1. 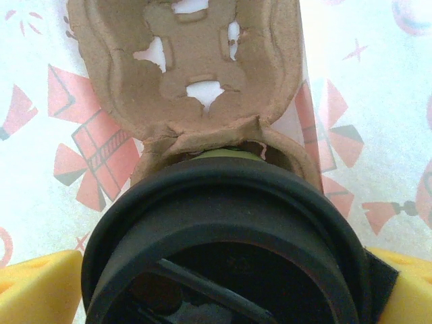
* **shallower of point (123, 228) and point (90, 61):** point (123, 228)
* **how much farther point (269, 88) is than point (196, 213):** 7.1 cm
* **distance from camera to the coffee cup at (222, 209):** 6.7 cm
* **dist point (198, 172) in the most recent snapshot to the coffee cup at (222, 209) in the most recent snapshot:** 1.5 cm
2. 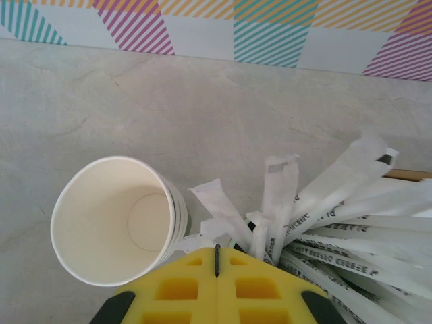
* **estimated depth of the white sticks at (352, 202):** 16.2 cm
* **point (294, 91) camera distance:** 36.3 cm
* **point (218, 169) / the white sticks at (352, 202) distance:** 20.0 cm
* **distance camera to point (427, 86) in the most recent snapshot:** 34.9 cm
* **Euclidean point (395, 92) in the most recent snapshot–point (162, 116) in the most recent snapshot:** 31.6 cm
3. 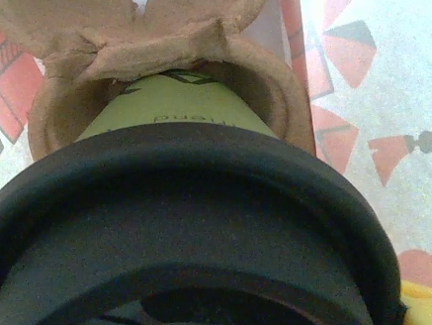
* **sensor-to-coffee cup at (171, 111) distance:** 8.2 cm
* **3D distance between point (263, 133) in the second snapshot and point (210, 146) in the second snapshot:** 7.2 cm
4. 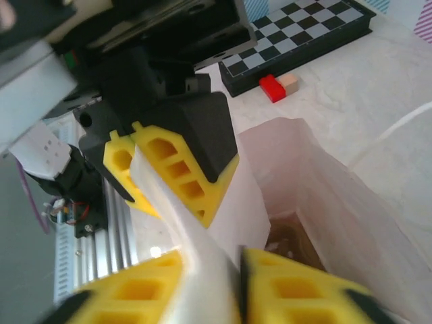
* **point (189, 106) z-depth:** 9.8 cm
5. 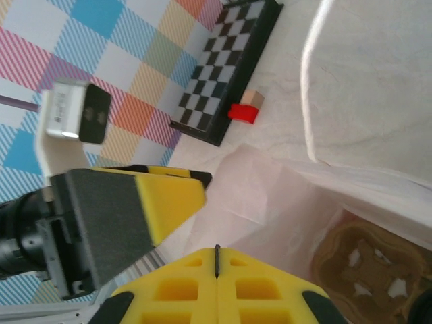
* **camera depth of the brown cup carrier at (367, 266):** 33.1 cm
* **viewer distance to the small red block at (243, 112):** 55.3 cm
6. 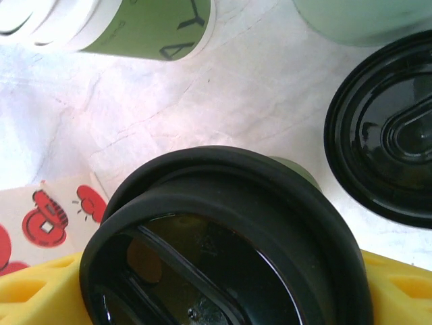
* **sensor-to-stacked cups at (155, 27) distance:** 14.5 cm
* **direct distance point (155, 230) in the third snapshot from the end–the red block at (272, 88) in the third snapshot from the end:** 38.1 cm
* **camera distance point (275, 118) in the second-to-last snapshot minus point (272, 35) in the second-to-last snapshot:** -7.9 cm
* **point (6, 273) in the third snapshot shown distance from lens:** 6.9 cm
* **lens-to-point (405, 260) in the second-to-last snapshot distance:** 28.9 cm
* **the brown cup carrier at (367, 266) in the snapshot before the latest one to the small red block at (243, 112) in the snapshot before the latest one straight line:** 35.0 cm
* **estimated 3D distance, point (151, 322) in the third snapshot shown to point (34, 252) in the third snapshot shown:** 2.5 cm
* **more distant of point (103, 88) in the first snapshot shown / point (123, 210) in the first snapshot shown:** point (103, 88) in the first snapshot shown
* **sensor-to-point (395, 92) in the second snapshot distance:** 35.0 cm
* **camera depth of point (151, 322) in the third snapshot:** 7.0 cm
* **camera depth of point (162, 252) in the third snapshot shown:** 5.1 cm
